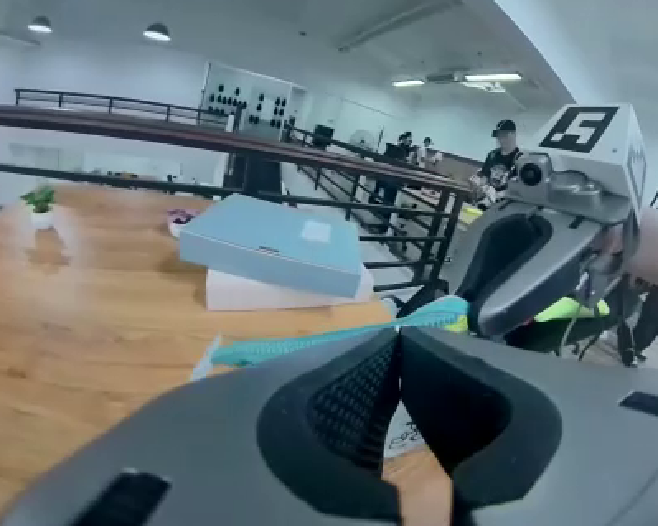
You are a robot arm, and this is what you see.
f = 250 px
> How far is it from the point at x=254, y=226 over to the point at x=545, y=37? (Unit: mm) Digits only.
2278
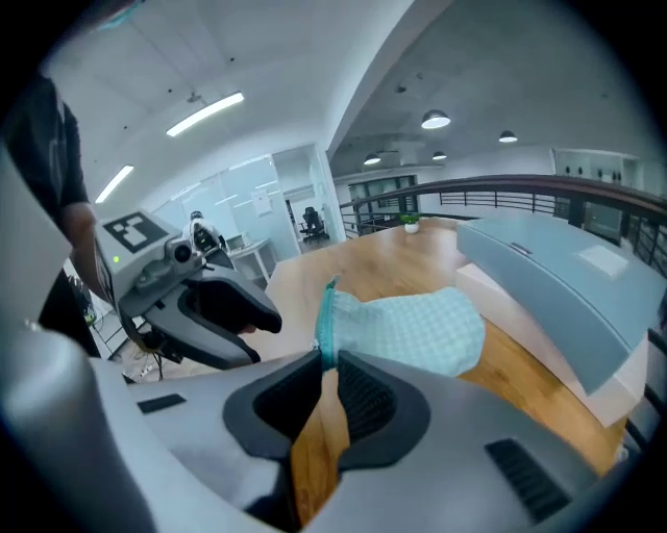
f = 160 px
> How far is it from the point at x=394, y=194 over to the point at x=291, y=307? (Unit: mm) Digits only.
1468
